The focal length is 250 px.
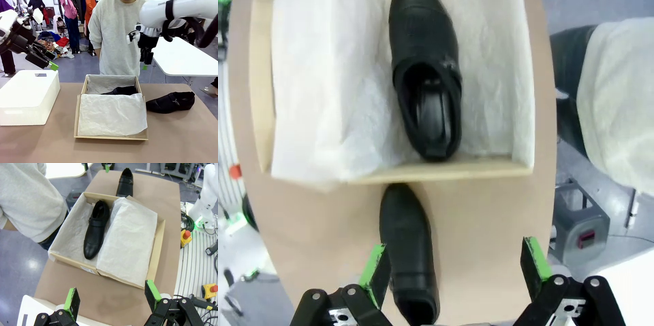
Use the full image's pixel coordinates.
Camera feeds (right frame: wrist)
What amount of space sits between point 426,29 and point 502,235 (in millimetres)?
321

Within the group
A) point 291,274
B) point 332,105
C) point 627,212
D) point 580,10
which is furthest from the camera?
point 627,212

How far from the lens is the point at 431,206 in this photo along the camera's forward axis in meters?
0.39

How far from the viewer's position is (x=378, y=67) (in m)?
0.26

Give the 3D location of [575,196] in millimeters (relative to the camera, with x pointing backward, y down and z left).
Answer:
(-1203, 143, -804)

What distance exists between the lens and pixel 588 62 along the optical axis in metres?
0.37

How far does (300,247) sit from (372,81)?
14.51 inches

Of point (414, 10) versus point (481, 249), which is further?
point (481, 249)

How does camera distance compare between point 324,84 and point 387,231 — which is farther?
point 387,231

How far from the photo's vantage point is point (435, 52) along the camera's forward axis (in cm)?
22.7

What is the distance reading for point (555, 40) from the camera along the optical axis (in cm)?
49.2

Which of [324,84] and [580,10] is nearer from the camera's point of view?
[324,84]

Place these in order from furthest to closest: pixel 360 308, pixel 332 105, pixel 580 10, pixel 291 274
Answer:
pixel 580 10
pixel 291 274
pixel 332 105
pixel 360 308

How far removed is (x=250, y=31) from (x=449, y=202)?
431 millimetres

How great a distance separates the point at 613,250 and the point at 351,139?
1796 mm

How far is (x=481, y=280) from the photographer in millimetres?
416

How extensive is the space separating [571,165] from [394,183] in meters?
1.16

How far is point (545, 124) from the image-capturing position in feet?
1.08

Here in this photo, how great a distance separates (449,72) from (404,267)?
9.46 inches

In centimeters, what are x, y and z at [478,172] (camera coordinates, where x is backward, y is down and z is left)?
(-24.0, 0.2, -4.8)

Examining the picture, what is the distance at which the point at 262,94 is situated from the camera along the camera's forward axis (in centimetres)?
31.5

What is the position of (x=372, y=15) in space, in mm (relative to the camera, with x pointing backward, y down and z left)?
(-247, -183, 67)

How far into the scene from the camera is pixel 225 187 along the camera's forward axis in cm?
51.8
